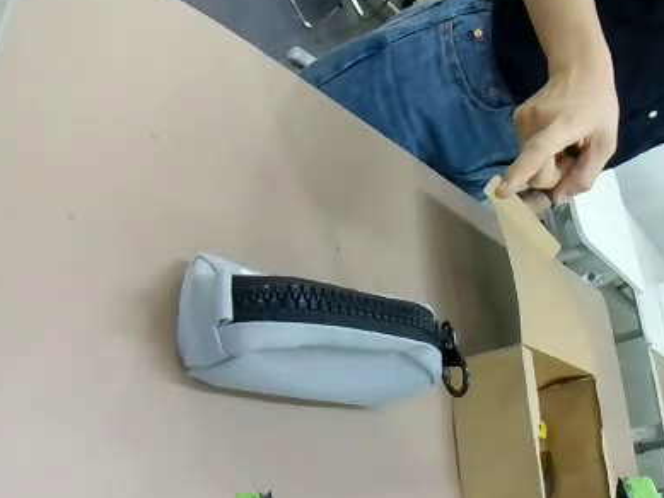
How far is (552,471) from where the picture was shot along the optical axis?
2.370 ft

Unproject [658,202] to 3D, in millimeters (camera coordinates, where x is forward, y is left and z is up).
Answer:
(2937, -1701, 279)

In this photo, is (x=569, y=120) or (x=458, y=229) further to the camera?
(x=458, y=229)

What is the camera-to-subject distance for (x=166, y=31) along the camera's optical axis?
0.460m

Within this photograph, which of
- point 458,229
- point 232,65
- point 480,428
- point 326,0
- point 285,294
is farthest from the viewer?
point 326,0

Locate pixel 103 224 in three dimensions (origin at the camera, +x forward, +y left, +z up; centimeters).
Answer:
(36.5, 14.1, 1.7)

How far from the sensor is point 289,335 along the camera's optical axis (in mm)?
351

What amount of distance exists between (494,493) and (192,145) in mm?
411

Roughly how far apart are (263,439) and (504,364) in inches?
10.87

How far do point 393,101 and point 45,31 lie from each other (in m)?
0.517

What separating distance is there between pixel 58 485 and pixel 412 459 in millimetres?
325

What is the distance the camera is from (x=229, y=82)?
0.501 metres

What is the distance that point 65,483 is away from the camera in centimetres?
28.9

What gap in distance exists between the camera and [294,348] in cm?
36.9

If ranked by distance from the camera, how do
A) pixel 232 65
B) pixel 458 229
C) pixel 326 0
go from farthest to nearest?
pixel 326 0, pixel 458 229, pixel 232 65

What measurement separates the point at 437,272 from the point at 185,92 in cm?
34.4

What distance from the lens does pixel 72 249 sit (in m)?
0.342

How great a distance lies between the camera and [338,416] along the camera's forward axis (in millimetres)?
469

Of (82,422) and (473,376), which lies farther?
(473,376)

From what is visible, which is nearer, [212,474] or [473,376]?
[212,474]

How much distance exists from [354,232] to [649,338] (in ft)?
5.821

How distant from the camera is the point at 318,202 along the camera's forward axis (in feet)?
1.780

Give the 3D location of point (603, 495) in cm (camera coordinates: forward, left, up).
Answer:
(67.1, -33.4, -30.4)
